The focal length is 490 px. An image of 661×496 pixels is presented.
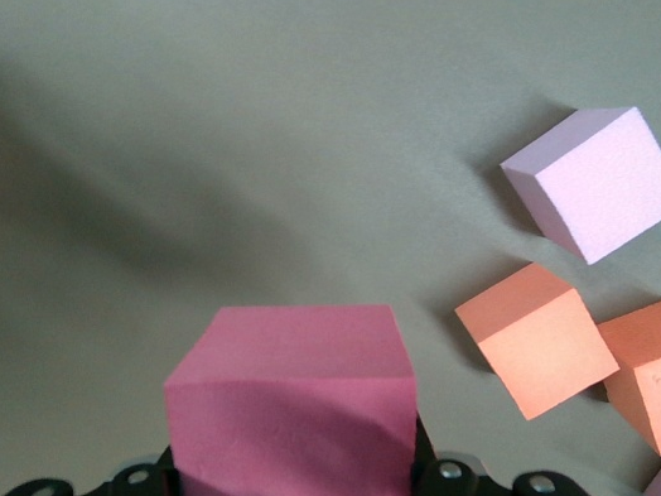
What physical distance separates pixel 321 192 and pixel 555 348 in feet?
0.547

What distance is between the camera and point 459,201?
1.024 ft

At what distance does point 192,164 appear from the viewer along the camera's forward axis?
31.3 cm

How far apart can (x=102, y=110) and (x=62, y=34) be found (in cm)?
5.0

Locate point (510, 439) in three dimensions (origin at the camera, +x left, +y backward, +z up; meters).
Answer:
(-0.130, -0.349, -0.138)

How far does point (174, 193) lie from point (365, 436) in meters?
0.245

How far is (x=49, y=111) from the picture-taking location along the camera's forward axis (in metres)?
0.309

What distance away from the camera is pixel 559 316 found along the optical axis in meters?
0.266

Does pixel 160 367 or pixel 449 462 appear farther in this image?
pixel 160 367

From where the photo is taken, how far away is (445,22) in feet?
0.946

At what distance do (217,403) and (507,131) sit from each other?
0.257 meters

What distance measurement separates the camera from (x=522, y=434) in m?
0.347

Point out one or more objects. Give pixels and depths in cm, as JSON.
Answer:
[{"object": "pink-red block", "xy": [292, 425], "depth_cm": 11.3}]

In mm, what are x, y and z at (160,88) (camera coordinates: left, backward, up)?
(105, -303, 99)

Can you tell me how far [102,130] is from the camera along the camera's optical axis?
0.310 m

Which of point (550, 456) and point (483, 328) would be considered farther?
point (550, 456)

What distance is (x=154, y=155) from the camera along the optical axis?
12.32 inches

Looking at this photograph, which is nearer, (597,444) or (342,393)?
(342,393)
